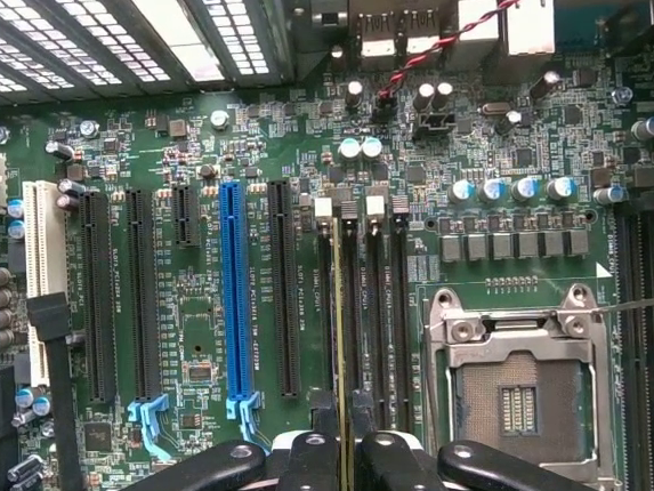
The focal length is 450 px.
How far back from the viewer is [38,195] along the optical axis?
182mm

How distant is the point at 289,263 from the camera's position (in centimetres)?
18.5

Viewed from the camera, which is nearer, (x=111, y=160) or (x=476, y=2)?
(x=476, y=2)

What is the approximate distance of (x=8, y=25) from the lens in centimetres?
13.7

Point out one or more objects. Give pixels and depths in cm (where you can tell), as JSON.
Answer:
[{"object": "green motherboard", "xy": [183, 161], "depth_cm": 19.5}, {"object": "empty processor socket", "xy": [518, 401], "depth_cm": 18.6}, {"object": "ram", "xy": [339, 321]}]

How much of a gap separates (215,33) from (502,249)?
13.5 centimetres

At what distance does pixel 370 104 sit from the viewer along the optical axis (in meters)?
0.194

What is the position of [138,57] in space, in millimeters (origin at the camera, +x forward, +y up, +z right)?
(163, 69, -69)

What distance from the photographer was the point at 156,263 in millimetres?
195

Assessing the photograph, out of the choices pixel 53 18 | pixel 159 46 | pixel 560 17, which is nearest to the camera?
pixel 53 18

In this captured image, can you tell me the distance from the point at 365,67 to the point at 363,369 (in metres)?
0.126

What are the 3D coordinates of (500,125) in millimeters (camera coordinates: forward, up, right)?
(189, 50, 72)

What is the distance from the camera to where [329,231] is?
0.604 feet

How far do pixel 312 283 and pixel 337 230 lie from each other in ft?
0.084

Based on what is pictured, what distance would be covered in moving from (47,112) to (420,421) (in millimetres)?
212

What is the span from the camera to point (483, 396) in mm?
186

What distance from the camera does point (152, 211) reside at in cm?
19.6

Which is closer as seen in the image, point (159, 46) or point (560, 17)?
point (159, 46)
